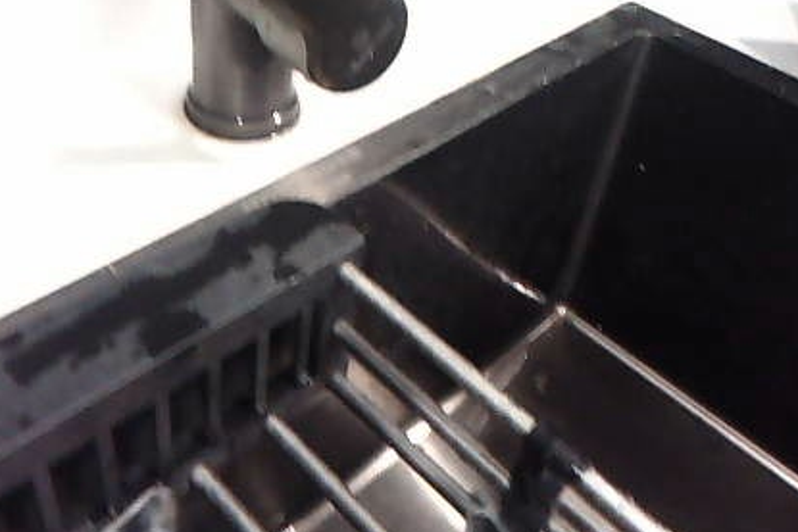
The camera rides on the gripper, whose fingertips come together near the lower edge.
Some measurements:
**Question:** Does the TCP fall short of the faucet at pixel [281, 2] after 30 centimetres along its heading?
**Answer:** no

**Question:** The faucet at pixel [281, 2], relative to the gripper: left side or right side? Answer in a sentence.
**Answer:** To line up with the faucet at pixel [281, 2], the gripper must shift left.

